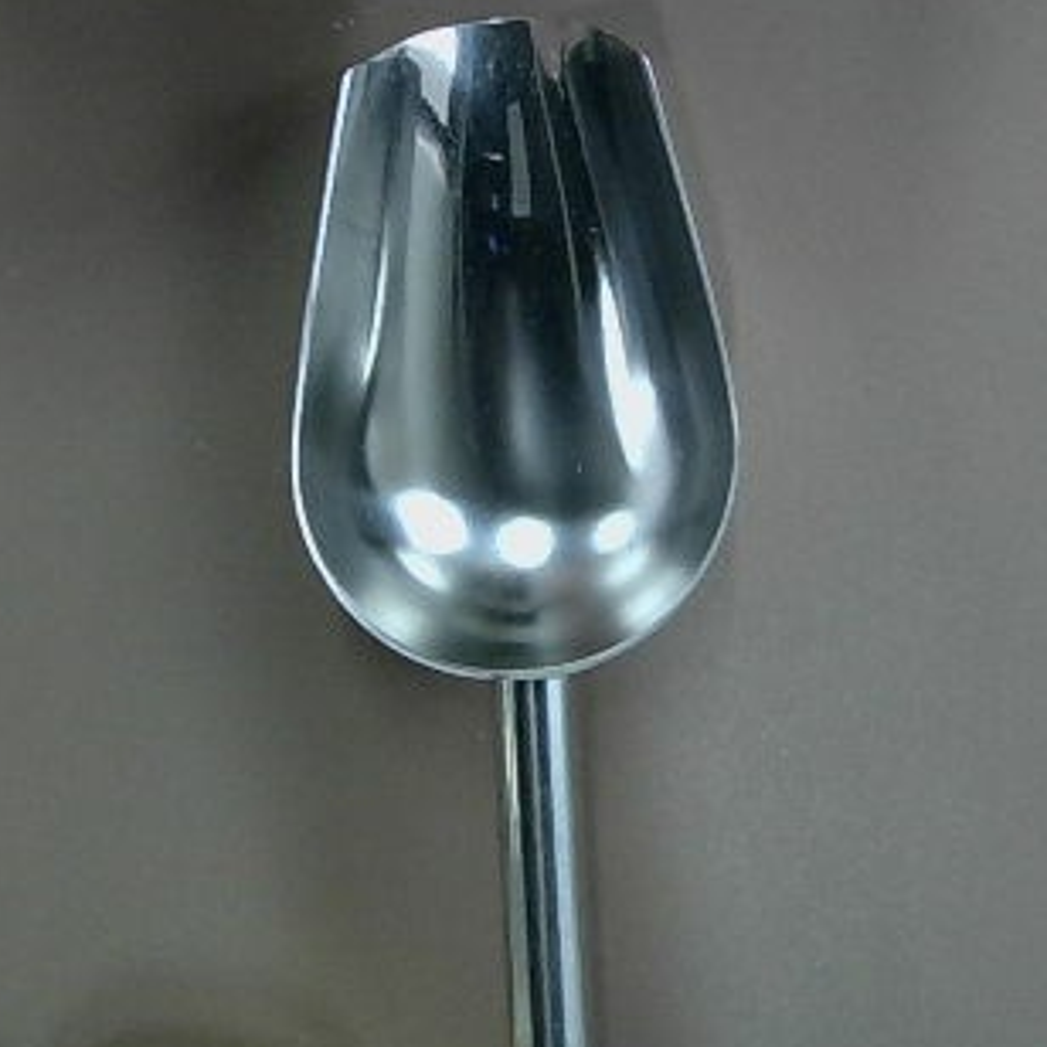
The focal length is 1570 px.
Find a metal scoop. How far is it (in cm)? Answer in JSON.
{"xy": [511, 443], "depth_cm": 34.6}
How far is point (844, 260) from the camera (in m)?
0.372
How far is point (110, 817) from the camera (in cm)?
39.3
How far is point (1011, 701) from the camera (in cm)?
38.1
